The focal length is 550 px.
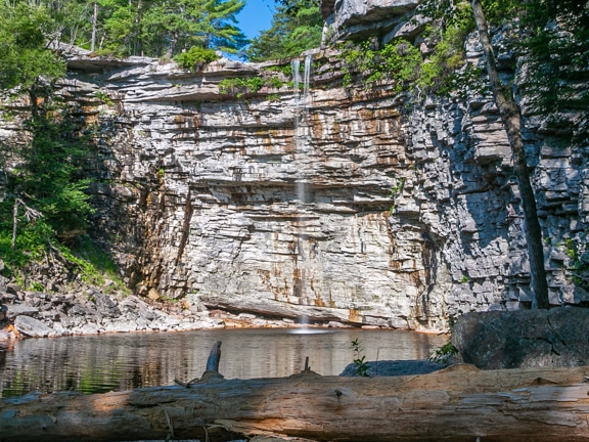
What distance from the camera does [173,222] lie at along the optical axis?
29988 mm

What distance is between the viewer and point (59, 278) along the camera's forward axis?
2421cm

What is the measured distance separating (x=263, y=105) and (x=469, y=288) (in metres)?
12.9

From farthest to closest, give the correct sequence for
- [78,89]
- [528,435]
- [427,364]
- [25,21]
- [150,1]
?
[150,1] → [78,89] → [25,21] → [427,364] → [528,435]

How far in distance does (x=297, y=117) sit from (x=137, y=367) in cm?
1739

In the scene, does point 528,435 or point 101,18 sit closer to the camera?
point 528,435

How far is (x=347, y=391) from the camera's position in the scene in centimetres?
375

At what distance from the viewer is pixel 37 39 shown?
2434cm

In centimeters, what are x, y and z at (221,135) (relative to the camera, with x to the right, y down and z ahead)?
(-382, -444, 2805)

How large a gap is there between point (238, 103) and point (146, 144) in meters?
5.54

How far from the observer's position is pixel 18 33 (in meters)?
23.7

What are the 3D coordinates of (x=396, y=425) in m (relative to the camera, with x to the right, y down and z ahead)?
(0.66, 1.33, 3.63)

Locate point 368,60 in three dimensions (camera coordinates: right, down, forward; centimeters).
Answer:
(332, -727, 2506)

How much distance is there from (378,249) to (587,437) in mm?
25134

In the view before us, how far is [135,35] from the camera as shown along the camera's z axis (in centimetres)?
3459

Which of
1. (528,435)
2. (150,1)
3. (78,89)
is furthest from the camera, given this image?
(150,1)

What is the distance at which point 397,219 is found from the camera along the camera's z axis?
2735cm

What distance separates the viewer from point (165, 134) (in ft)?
93.4

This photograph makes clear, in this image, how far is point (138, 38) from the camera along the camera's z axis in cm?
3476

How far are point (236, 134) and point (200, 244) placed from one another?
648 cm

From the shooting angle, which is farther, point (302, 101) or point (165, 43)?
point (165, 43)

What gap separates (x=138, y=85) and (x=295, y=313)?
14.7 meters

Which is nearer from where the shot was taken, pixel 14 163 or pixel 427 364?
pixel 427 364
